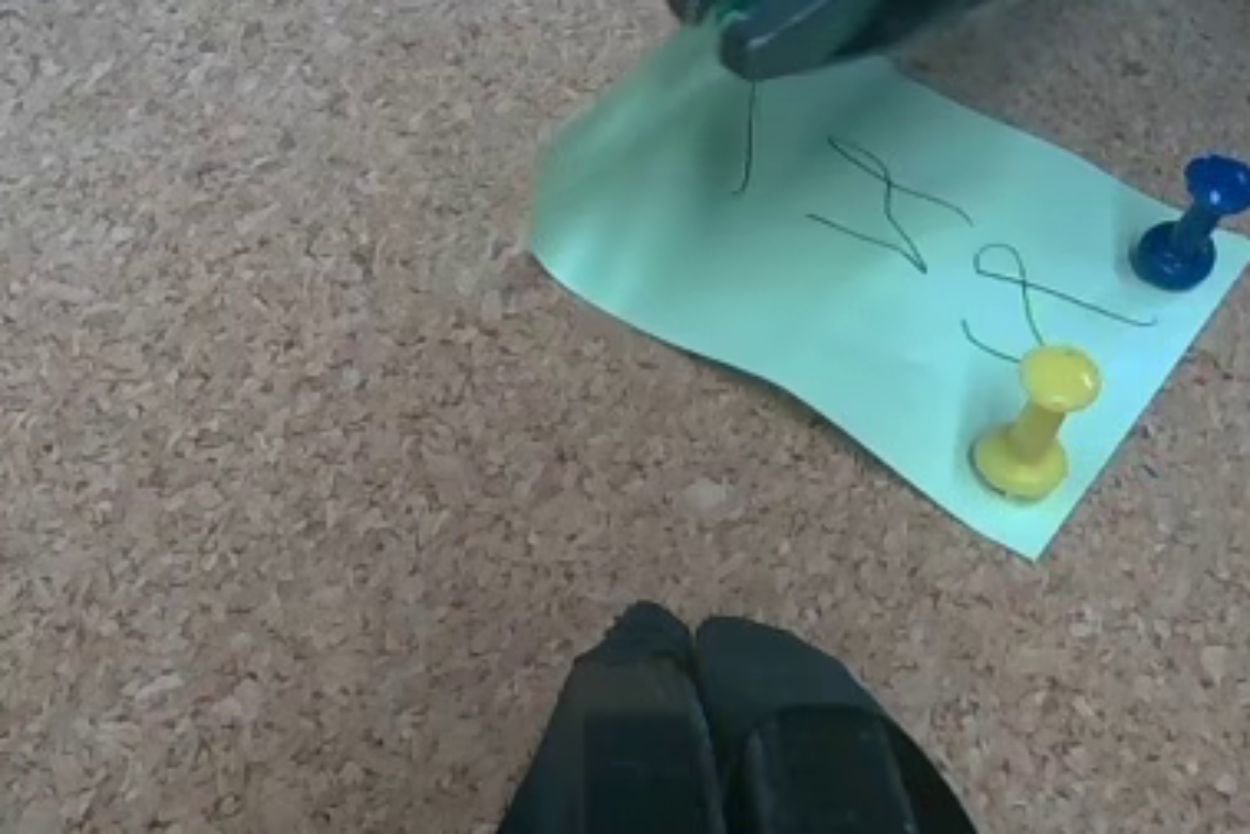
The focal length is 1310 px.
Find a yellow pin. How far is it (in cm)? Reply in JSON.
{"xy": [1033, 407], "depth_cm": 11.1}
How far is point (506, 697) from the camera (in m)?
0.107
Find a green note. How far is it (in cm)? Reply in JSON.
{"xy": [875, 252], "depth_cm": 13.5}
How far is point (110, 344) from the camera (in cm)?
12.5
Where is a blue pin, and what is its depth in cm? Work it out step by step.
Pixel: (1195, 219)
Edge pixels: (1156, 284), (1235, 162)
Apparent size = sqrt((1235 - 1156)^2 + (284 - 162)^2) = 145 px
True size ≈ 1.4 cm
Depth = focal length * true size / apparent size = 1310 * 1.4 / 145 = 12.6 cm
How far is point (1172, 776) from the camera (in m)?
0.105
